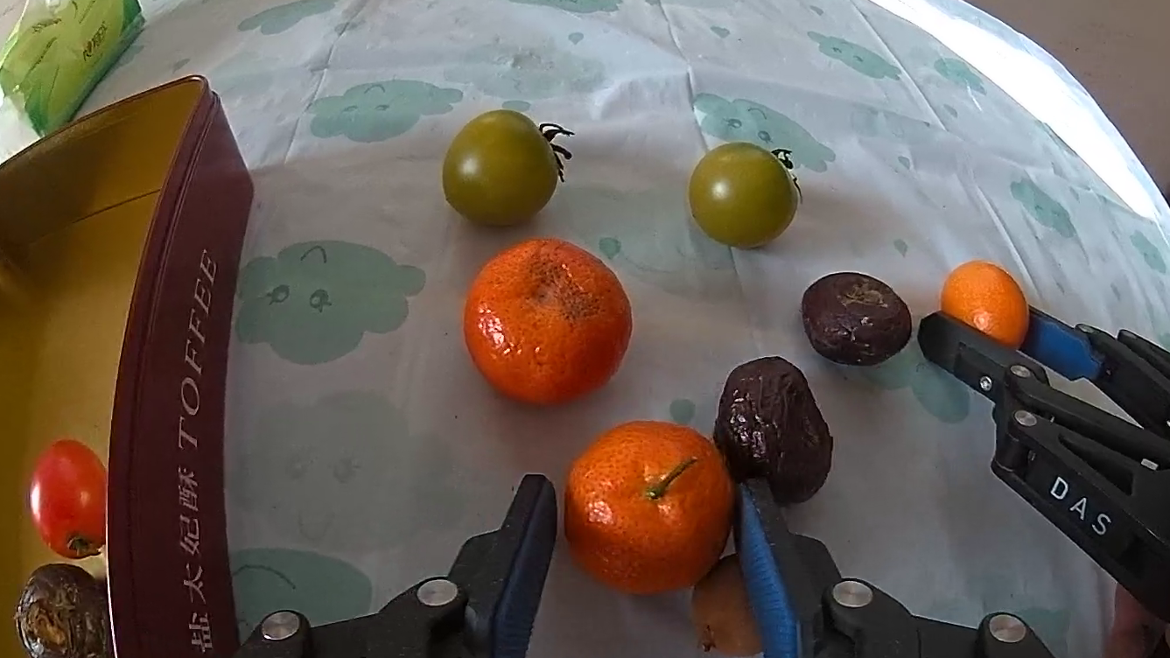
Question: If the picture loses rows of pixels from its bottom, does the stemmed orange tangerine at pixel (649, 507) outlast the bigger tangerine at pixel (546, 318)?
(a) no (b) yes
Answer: (a)

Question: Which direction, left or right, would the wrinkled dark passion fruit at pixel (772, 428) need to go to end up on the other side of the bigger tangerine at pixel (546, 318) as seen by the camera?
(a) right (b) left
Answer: (b)

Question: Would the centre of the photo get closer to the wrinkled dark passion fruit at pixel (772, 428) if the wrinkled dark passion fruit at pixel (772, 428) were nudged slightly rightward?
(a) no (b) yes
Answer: (a)

